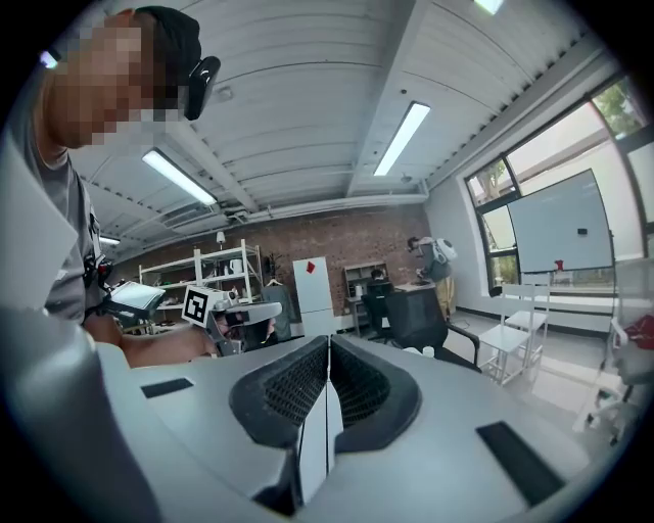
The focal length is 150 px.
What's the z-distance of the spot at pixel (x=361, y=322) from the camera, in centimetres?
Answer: approximately 280 centimetres
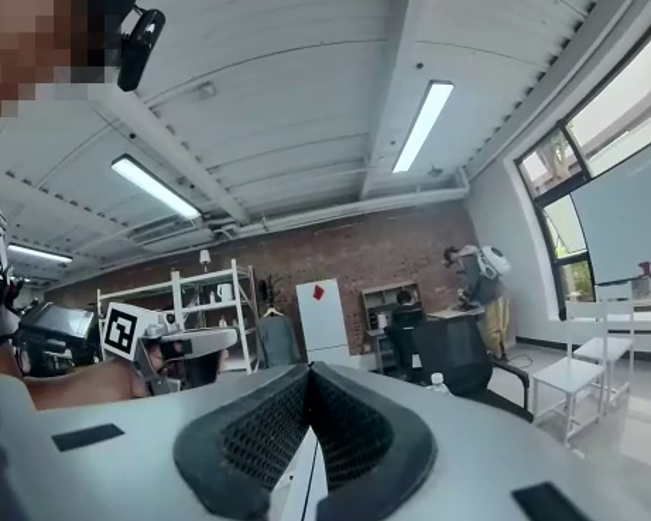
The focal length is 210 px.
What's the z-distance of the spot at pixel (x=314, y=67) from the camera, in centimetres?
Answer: approximately 125 centimetres
